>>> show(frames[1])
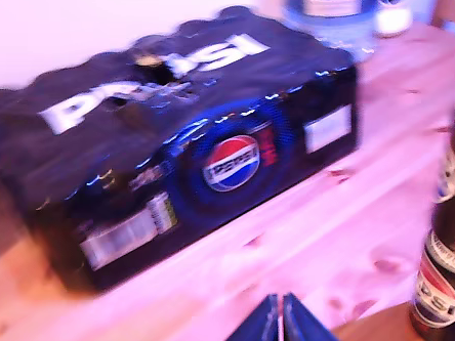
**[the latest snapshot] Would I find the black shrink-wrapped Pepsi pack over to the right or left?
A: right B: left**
B

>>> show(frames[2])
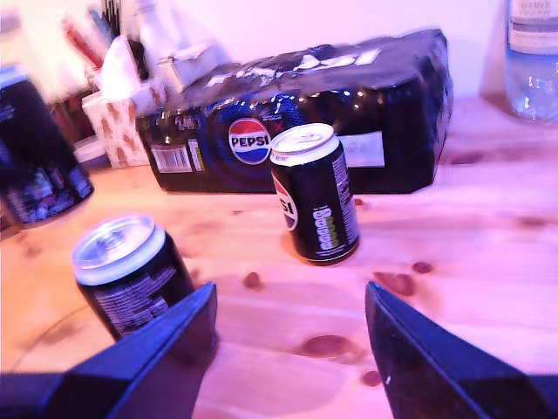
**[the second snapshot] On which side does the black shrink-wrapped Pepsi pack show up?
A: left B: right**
B

